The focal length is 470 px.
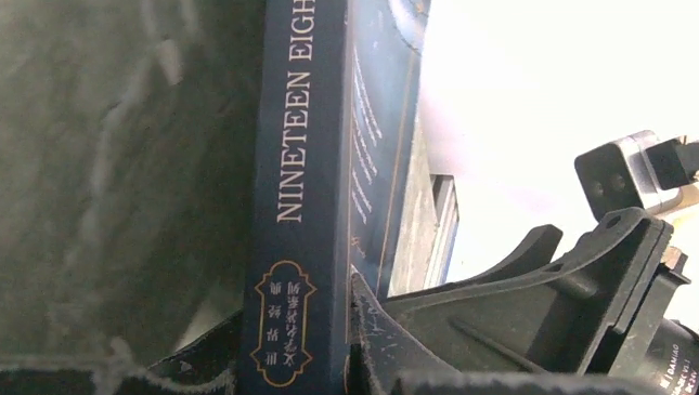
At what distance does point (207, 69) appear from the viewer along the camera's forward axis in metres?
0.13

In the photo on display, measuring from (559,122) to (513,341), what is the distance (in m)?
0.29

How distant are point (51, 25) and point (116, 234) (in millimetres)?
44

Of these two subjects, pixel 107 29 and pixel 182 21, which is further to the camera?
pixel 182 21

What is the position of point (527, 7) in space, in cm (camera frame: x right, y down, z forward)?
(12.4, -13.3, 33.6)

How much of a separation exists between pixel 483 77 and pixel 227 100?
30.1 centimetres

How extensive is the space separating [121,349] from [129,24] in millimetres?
75

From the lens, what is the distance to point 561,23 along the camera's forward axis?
0.34m

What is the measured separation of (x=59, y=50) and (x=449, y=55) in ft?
1.11

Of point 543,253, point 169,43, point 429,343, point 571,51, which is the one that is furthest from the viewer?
point 571,51

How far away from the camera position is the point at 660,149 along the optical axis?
0.23m

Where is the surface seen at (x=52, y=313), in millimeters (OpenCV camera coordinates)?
(-60, 23, 91)

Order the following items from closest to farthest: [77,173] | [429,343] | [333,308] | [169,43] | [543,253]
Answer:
1. [333,308]
2. [77,173]
3. [169,43]
4. [429,343]
5. [543,253]

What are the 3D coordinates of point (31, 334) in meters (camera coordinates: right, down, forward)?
(-0.062, 0.027, 0.087)

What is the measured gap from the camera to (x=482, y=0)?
0.34 metres

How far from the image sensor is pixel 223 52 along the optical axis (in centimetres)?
13.7

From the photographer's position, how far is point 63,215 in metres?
0.09

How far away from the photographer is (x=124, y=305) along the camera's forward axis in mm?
108

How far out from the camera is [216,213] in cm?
13.8

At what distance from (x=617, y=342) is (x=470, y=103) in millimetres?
280

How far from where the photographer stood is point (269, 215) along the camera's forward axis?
0.08 metres

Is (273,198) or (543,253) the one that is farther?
(543,253)

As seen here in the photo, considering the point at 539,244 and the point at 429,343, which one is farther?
the point at 539,244
